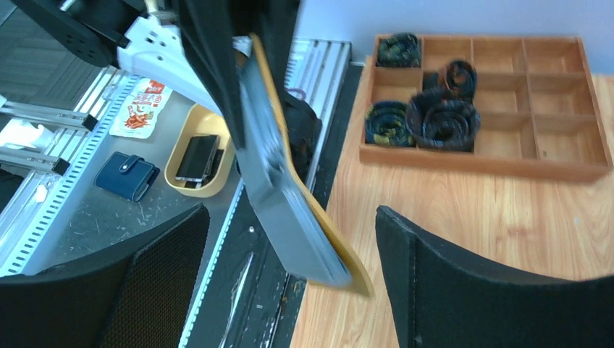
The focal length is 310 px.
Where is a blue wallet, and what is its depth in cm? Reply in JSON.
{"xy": [127, 175], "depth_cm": 57.0}
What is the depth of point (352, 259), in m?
0.154
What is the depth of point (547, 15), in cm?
51.7
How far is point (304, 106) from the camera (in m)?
0.446
